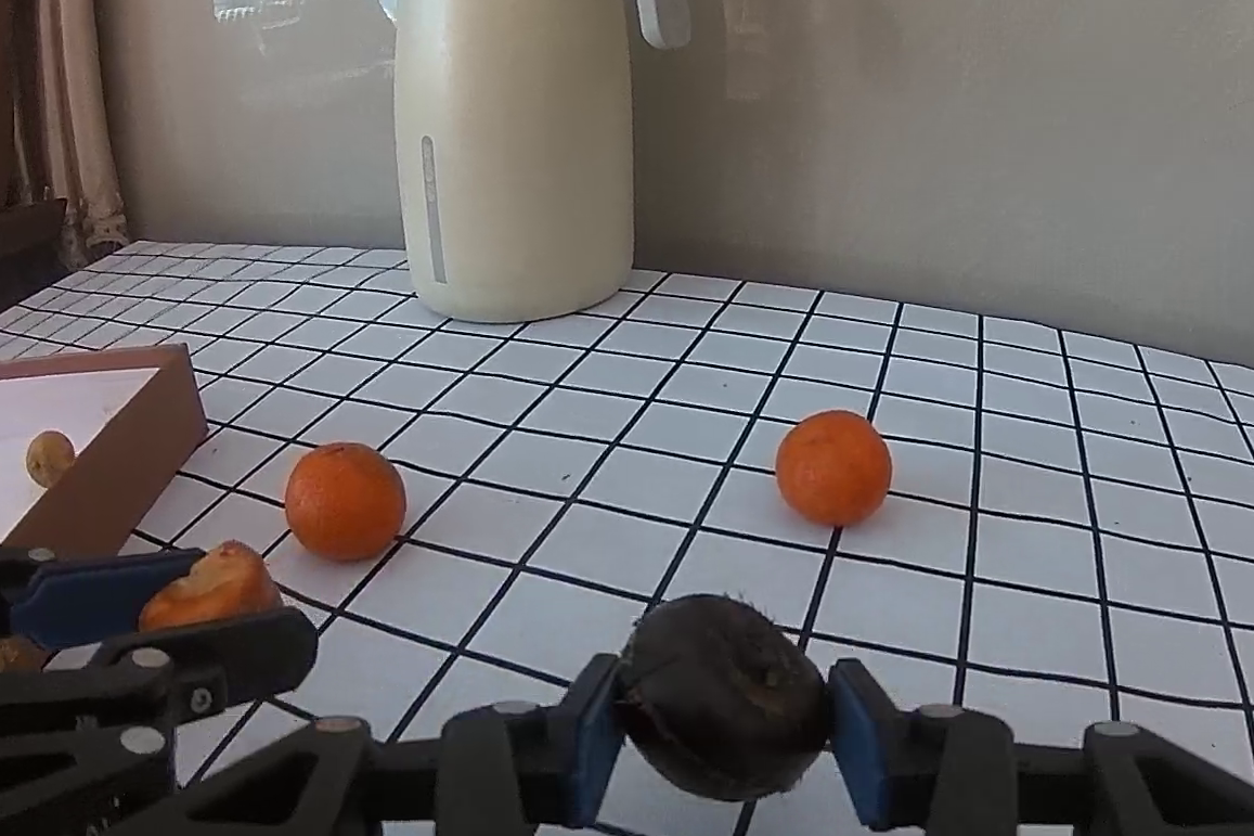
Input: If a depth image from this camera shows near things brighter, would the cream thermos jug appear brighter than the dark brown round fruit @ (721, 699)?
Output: no
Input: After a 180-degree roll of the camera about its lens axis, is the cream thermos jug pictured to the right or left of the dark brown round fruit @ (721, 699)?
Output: right
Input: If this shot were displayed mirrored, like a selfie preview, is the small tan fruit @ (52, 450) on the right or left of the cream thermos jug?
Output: right
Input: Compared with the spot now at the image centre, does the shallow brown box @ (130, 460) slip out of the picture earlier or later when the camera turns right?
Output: earlier
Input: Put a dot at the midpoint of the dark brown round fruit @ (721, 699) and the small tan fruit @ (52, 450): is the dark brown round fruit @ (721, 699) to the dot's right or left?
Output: right
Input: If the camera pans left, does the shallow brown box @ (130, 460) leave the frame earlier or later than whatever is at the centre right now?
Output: later
